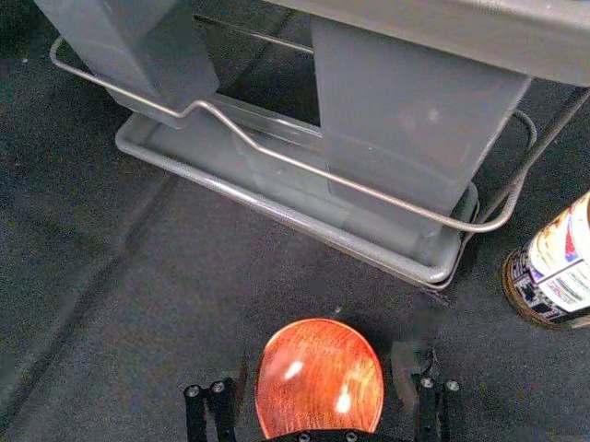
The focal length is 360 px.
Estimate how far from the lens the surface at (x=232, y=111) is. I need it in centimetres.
25.4 centimetres
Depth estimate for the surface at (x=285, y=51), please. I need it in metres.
0.293 metres
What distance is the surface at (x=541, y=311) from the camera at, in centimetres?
17.4 centimetres
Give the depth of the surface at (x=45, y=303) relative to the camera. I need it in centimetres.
23.2 centimetres
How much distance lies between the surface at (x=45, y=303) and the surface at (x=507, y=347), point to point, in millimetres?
277 millimetres
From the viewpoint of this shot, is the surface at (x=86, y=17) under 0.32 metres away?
yes
